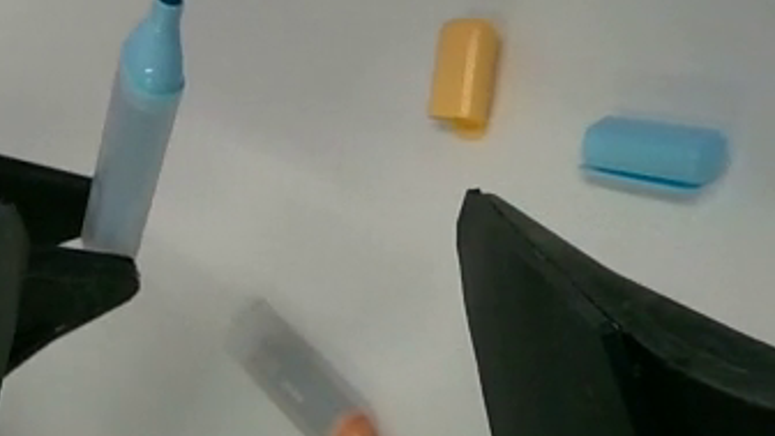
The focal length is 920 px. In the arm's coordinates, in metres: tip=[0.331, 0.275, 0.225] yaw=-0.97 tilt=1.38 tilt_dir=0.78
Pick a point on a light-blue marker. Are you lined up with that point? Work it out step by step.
Light-blue marker: at (153, 63)
Spot straight below the gripper: (699, 354)
Error right in the image ≈ -0.046 m
Error up in the image ≈ 0.052 m
Image right, in the arm's axes = (cos(yaw), sin(yaw)) = (cos(-0.97), sin(-0.97)) = (0.565, -0.825)
Image up, in the arm's axes = (-sin(yaw), cos(yaw)) = (0.825, 0.565)
Move = error right * image right + error up * image up = -0.046 * (0.565, -0.825) + 0.052 * (0.825, 0.565) = (0.017, 0.067) m
Goal = tip + move = (0.331, 0.275) + (0.017, 0.067) = (0.348, 0.342) m
Length of the move = sqrt(0.017^2 + 0.067^2) = 0.069 m
Lined up (within 0.02 m)? 0.069 >= 0.02, so no
